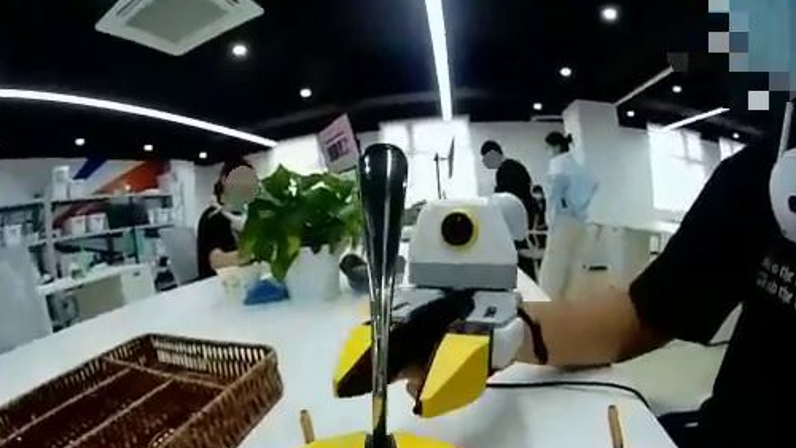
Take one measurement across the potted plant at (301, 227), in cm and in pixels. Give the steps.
Actual span: about 27.8 cm
Edges: (286, 288), (316, 174)
Apparent span = sqrt((316 - 286)^2 + (288 - 174)^2) = 118 px
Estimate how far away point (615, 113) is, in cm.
345.5
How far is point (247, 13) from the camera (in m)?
1.73
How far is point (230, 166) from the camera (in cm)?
148.4
